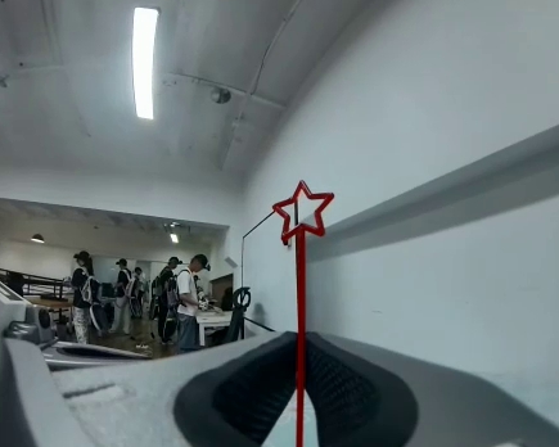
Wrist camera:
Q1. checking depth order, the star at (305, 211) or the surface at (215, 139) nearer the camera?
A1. The star at (305, 211), by the look of it.

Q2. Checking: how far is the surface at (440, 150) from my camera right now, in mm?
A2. 565 millimeters from the camera.

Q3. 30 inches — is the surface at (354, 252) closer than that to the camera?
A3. no

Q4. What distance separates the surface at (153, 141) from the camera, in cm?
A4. Around 278.9 centimeters.

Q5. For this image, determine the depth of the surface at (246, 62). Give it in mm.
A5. That's 1672 millimeters.

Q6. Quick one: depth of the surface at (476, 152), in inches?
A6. The surface at (476, 152) sits about 17.3 inches away.

